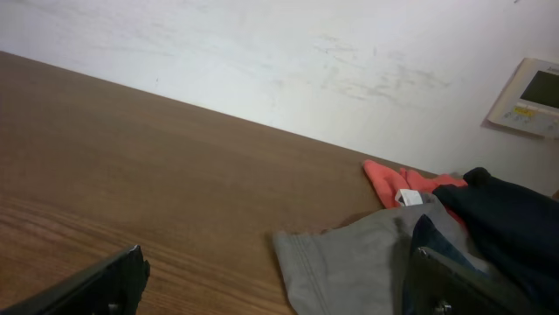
sideways alignment to the navy fabric seen at (509, 214)	Right: 30.1 centimetres
sideways offset of the grey garment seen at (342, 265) from fingertips	Right: 7.4 centimetres
wrist frame vert delta from the gripper's centerline to the grey garment	Down: 17.6 centimetres
the navy fabric seen at (509, 214) along-axis offset from the fingertips	23.2 centimetres
fingertip approach distance the grey garment	17.2 centimetres
